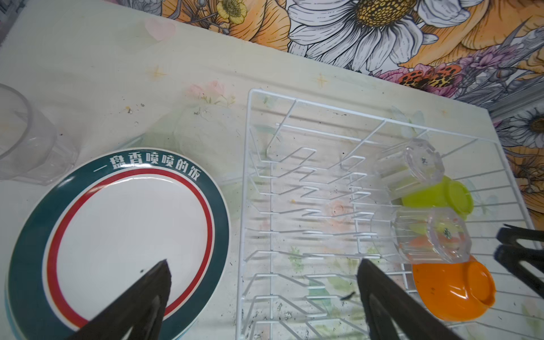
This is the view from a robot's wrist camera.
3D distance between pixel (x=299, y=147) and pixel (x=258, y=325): 26 cm.
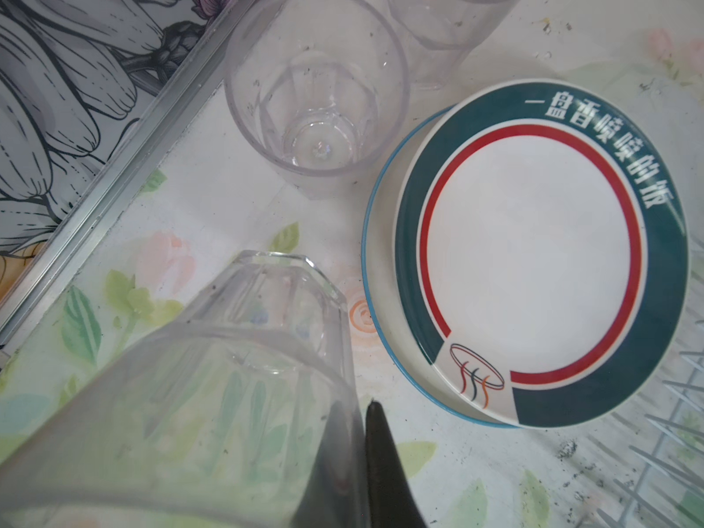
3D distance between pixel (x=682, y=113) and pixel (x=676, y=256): 15 cm.
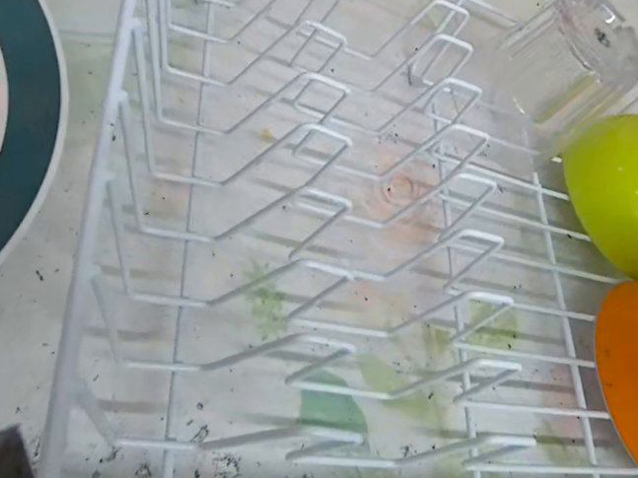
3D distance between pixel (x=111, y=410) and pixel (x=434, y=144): 24 cm.
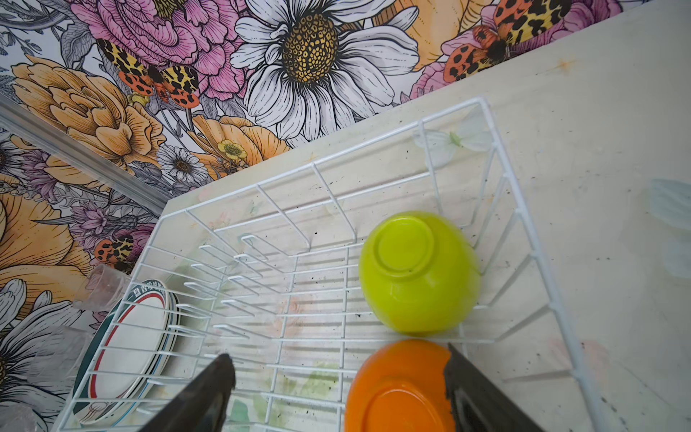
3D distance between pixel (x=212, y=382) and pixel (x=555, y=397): 23 cm.
